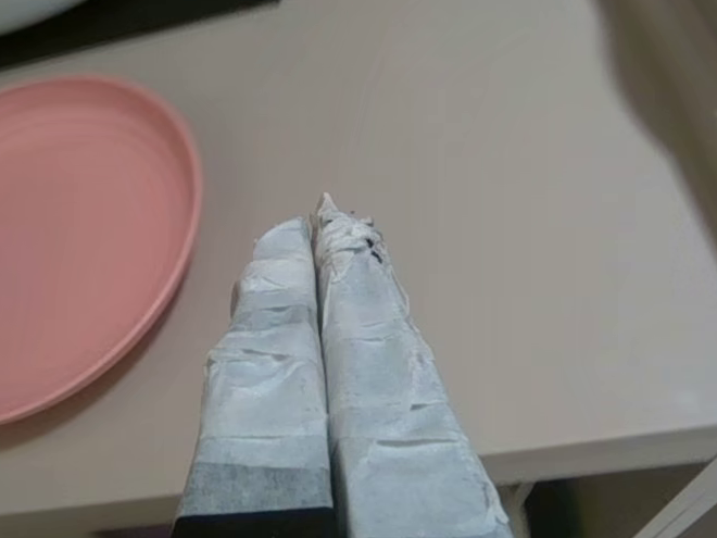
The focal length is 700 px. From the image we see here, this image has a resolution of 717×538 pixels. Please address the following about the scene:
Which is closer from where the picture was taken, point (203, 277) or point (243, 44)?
point (203, 277)

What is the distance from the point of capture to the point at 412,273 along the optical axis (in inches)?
11.73

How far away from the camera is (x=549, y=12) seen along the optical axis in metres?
0.364

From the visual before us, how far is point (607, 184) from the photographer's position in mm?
308

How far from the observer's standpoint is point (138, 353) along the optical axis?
29.4 cm

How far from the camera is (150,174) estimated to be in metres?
0.340

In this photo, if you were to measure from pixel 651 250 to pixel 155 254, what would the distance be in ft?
0.682

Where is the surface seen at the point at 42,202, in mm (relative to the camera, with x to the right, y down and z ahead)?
(-164, -35, 345)

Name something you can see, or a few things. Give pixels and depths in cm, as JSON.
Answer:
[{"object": "counter", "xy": [481, 205], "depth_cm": 31.1}, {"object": "plate", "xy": [9, 249], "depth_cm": 33.3}]

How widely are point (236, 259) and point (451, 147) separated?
110 millimetres

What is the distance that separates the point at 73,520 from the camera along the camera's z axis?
0.886 ft

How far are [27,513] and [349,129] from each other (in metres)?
0.223

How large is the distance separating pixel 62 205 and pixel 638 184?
0.876ft

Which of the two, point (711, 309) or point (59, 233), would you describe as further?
point (59, 233)

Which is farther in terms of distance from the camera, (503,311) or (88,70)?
(88,70)

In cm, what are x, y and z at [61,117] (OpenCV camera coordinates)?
(-16.1, -8.2, 36.3)

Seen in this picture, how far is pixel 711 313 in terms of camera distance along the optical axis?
0.899 feet

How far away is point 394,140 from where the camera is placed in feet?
1.099
